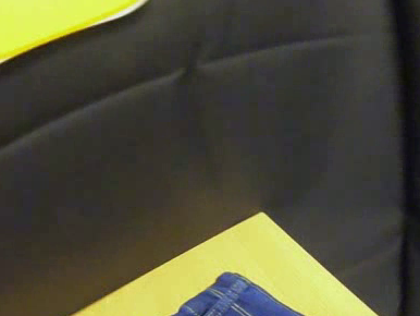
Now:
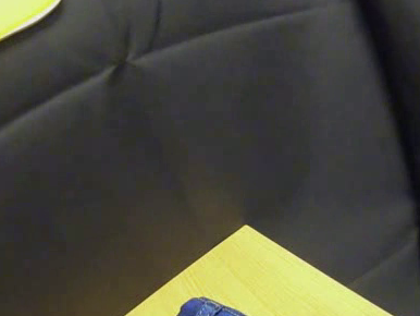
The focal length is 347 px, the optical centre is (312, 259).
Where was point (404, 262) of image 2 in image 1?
[385, 264]
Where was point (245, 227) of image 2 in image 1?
[260, 214]
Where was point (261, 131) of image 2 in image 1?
[291, 139]
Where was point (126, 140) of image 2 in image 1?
[182, 131]
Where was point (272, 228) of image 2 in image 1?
[282, 218]
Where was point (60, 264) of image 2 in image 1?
[100, 225]
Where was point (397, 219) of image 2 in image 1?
[387, 227]
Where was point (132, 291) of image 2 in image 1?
[155, 255]
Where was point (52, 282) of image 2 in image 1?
[89, 239]
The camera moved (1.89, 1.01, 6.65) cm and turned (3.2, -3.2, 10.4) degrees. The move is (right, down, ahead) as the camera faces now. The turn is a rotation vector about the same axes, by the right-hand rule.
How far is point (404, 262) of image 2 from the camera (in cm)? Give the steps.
Match in image 1: (385, 264)
Lens distortion: small
Corrected for the turn = (385, 264) rotated by (-3.2, 3.2, -10.4) degrees = (407, 268)
Parallax in y = 268 − 262 = 6 px, too small to triangulate
Depth ≈ 49.9 cm
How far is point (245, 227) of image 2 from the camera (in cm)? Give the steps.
Match in image 1: (260, 214)
Lens distortion: too large to triangulate
Depth ≈ 32.7 cm
